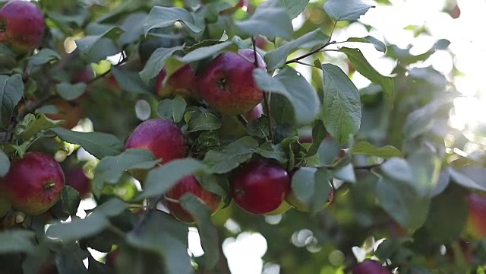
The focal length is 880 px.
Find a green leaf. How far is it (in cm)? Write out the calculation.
Pixel: (340, 103)
Edges: (333, 65), (346, 140)
Size in pixels = √((346 - 333)² + (140 - 65)²) = 76 px
Physical size ≈ 8.0 cm
Distance from the camera = focal length × physical size / size in pixels = 880 × 8.0 / 76 = 92.6 cm
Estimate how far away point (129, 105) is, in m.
1.255
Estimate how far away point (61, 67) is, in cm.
117.4
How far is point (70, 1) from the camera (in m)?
1.205
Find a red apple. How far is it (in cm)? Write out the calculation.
Pixel: (231, 82)
Edges: (219, 111), (247, 49)
Size in pixels = √((247 - 219)² + (111 - 49)²) = 68 px
Physical size ≈ 7.3 cm
Distance from the camera = focal length × physical size / size in pixels = 880 × 7.3 / 68 = 94.5 cm
